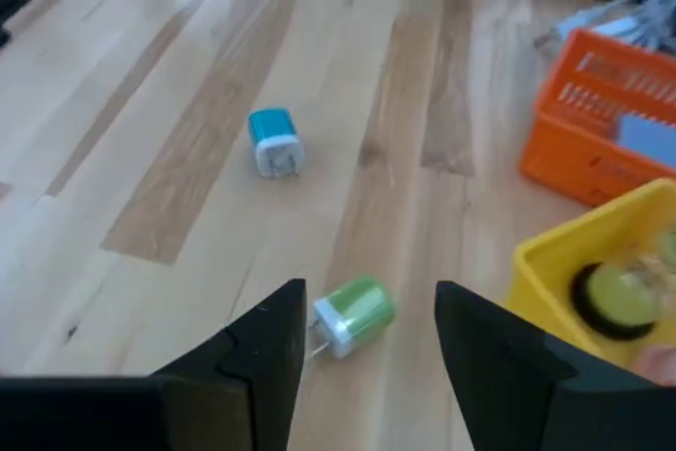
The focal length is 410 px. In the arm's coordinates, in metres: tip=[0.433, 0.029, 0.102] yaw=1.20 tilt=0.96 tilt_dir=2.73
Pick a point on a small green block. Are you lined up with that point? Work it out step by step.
Small green block: at (352, 315)
Going straight down, the gripper lands at: (339, 394)
Gap right in the picture ≈ 0.004 m
Gap up in the picture ≈ 0.029 m
Picture right, in the arm's axes = (cos(yaw), sin(yaw)) = (cos(1.20), sin(1.20)) = (0.362, 0.932)
Picture up, in the arm's axes = (-sin(yaw), cos(yaw)) = (-0.932, 0.362)
Move = gap right × picture right + gap up × picture up = 0.004 × (0.362, 0.932) + 0.029 × (-0.932, 0.362) = (-0.026, 0.014) m
New position = tip + move = (0.433, 0.029) + (-0.026, 0.014) = (0.407, 0.043) m
Distance to move = √((-0.026)² + 0.014²) = 0.030 m
Lined up (within 0.02 m)? 0.030 ≥ 0.02, so no
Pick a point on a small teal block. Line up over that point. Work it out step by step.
Small teal block: at (273, 140)
Going straight down, the gripper lands at: (339, 394)
Gap right in the picture ≈ -0.044 m
Gap up in the picture ≈ 0.140 m
Picture right, in the arm's axes = (cos(yaw), sin(yaw)) = (cos(1.20), sin(1.20)) = (0.362, 0.932)
Picture up, in the arm's axes = (-sin(yaw), cos(yaw)) = (-0.932, 0.362)
Move = gap right × picture right + gap up × picture up = -0.044 × (0.362, 0.932) + 0.140 × (-0.932, 0.362) = (-0.146, 0.010) m
New position = tip + move = (0.433, 0.029) + (-0.146, 0.010) = (0.287, 0.039) m
Distance to move = √((-0.146)² + 0.010²) = 0.146 m
Lined up already (within 0.02 m)? 0.146 ≥ 0.02, so no
